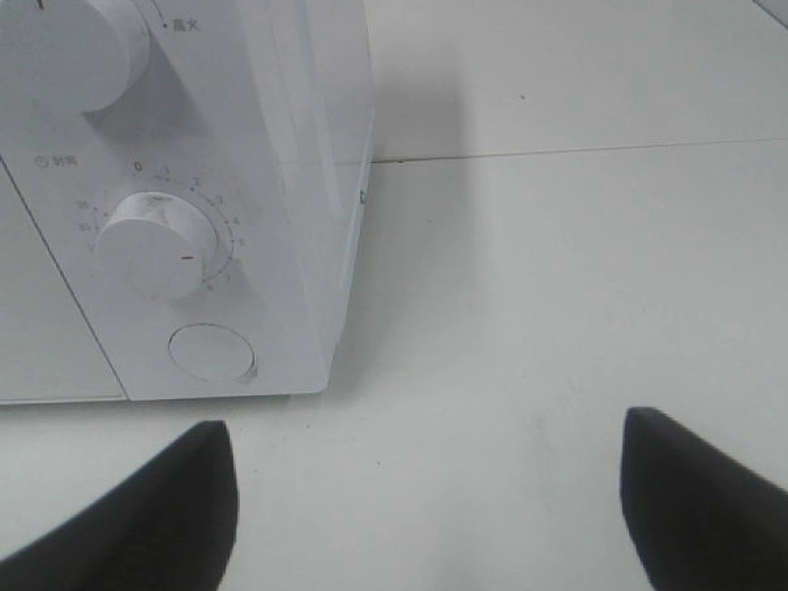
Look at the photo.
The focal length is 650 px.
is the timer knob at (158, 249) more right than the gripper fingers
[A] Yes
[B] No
B
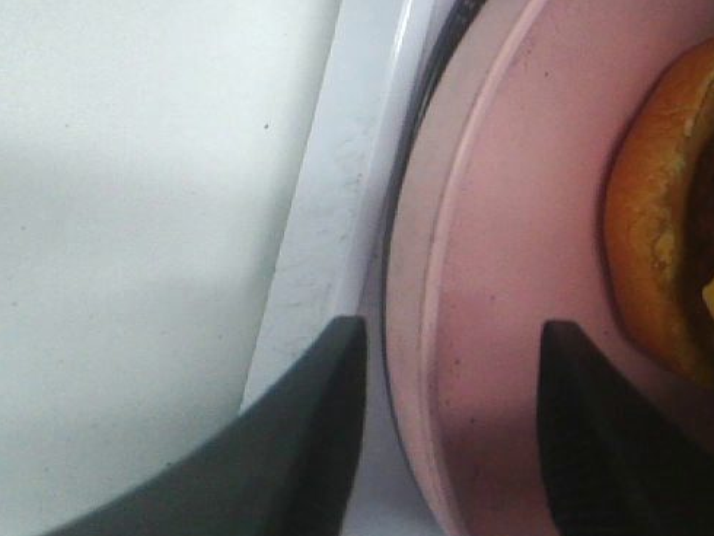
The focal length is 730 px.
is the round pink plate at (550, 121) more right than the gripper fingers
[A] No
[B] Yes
B
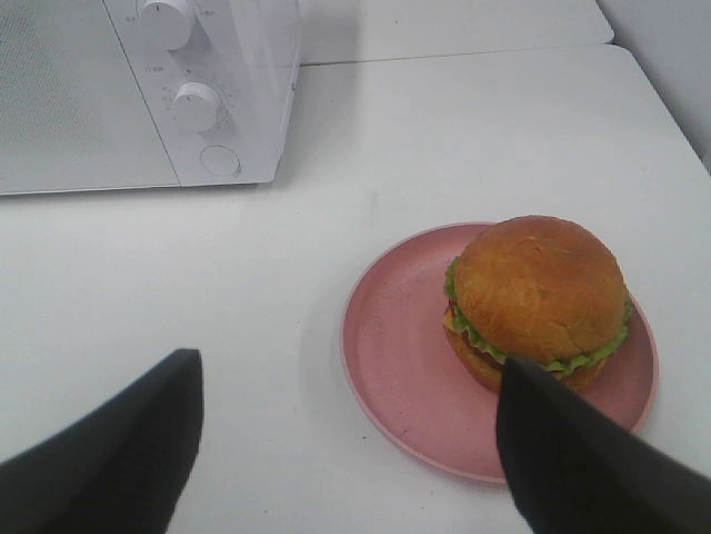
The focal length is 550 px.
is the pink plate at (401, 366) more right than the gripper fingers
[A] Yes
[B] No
A
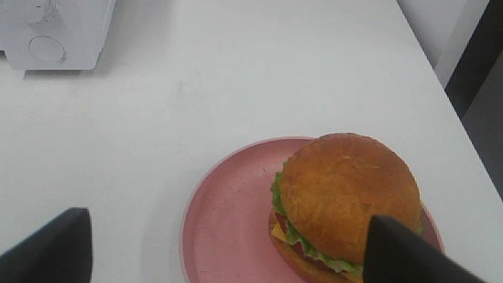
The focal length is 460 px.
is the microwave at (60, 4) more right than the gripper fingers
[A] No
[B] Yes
A
